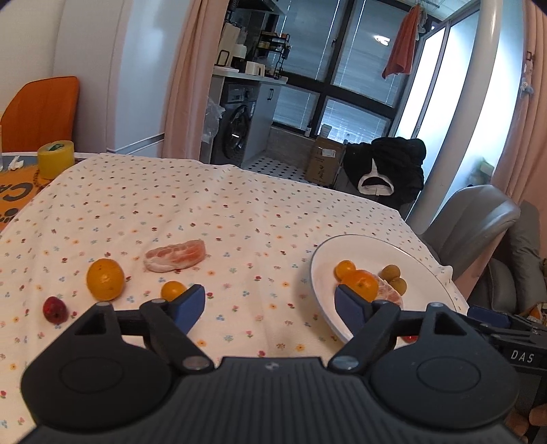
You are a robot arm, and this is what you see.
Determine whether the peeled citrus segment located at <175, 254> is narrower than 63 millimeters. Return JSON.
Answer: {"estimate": true}
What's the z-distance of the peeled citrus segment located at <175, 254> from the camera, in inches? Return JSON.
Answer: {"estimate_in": 9.7}
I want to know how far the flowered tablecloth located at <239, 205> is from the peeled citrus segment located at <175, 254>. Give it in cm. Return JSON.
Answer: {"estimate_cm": 16.8}
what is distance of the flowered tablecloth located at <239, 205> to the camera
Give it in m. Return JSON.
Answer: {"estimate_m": 0.395}
